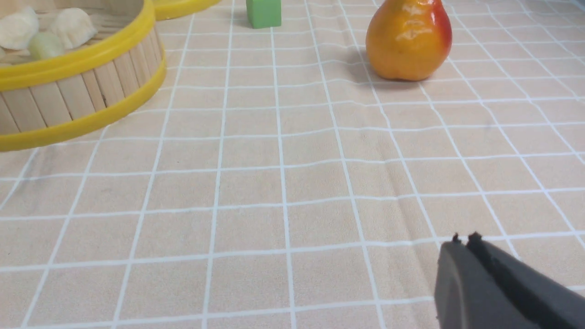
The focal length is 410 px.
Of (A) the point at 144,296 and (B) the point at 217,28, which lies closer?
(A) the point at 144,296

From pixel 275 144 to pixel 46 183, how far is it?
172 mm

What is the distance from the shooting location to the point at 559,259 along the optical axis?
26.2 centimetres

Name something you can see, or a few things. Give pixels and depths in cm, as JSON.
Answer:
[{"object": "steamer", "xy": [82, 59], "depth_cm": 31.8}]

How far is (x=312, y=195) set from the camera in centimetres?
29.9

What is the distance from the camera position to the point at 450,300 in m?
0.09

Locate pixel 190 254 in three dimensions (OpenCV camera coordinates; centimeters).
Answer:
(-7.0, 5.2, 26.1)

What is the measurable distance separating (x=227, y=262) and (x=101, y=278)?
0.07 meters

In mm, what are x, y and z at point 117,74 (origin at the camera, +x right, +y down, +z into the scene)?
(-153, -82, 347)

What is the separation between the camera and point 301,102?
38.7cm

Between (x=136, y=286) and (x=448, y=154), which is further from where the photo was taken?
(x=448, y=154)

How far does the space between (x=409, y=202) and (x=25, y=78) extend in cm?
29.1

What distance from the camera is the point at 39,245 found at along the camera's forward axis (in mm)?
265

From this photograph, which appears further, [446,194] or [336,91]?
[336,91]

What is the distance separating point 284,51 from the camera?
464 millimetres

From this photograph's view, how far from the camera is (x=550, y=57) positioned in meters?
0.46

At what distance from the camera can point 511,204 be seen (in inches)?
11.63

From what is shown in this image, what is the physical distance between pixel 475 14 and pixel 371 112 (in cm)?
28.4
